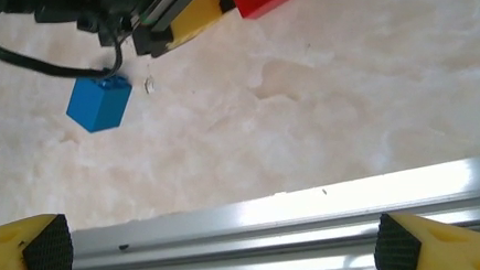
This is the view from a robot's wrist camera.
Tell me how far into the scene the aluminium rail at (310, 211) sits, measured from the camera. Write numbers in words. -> Twenty-eight centimetres.
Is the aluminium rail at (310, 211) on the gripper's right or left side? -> Right.
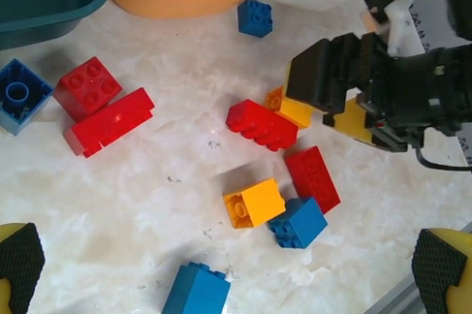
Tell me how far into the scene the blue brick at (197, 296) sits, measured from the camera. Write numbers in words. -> Twenty-eight centimetres.
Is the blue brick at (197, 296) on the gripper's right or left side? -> Left.
